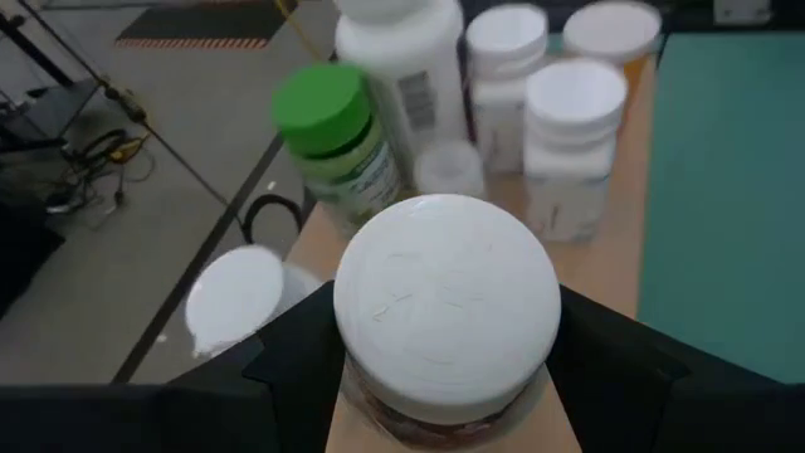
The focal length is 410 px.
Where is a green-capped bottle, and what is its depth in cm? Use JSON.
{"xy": [331, 130], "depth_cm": 17.4}
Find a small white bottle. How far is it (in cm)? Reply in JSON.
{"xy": [576, 88], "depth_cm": 16.4}
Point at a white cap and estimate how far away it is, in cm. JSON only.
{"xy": [448, 307], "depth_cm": 8.3}
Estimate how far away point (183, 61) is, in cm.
257.3
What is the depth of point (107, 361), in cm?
152.0
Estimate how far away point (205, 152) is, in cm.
202.0
